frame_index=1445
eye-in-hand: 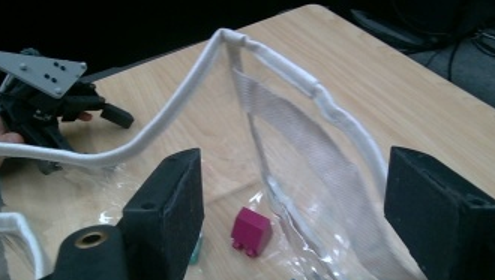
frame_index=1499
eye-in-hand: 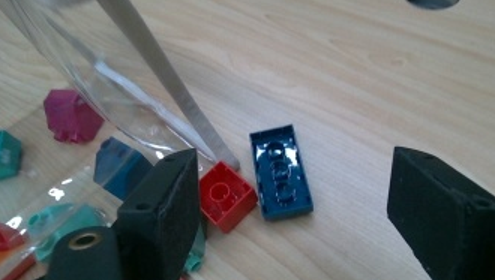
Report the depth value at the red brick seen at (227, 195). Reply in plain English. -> Its depth is about 0.20 m.
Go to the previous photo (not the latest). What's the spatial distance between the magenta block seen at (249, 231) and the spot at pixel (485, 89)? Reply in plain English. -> About 1.52 m.
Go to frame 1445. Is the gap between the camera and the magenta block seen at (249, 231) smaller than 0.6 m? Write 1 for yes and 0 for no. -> 1
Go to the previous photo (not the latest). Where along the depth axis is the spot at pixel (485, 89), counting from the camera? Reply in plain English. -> The camera is 1.37 m from the spot at pixel (485, 89).
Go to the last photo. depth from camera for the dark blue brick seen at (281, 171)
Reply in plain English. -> Its depth is about 0.22 m.
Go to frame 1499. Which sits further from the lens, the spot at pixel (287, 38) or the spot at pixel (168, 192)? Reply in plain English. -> My answer is the spot at pixel (287, 38).
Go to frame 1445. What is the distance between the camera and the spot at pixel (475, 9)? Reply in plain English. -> 1.43 m.
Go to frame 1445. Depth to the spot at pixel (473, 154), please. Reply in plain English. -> Depth: 0.38 m.
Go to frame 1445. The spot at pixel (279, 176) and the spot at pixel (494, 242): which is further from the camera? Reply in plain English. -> The spot at pixel (279, 176), I'd say.
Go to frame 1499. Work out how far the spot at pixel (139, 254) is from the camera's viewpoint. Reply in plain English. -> Approximately 0.07 m.
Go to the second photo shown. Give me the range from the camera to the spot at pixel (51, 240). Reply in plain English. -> Maybe 0.20 m.
